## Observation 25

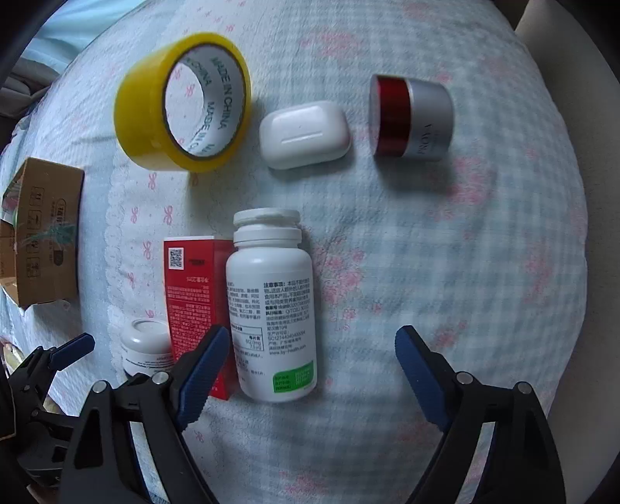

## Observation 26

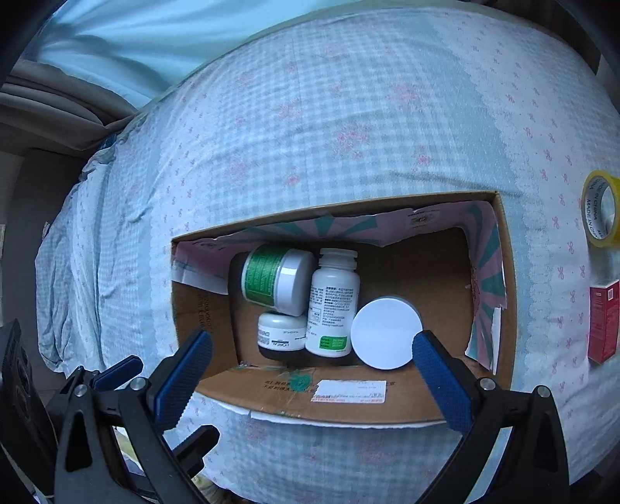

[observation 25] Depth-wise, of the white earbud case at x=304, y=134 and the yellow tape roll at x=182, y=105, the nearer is the white earbud case.
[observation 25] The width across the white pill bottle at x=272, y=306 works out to 4.6 centimetres.
